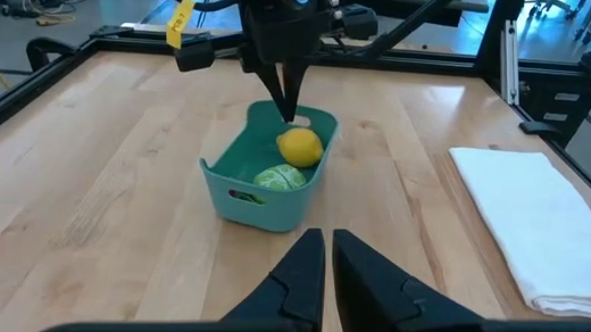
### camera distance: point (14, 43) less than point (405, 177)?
no

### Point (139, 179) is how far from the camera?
15.0 in

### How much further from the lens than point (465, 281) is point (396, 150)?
6.3 in

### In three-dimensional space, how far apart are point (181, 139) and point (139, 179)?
3.3 in

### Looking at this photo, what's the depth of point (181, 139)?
17.7 in

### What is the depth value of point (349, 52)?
26.9 in

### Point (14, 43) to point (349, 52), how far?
126.1 in

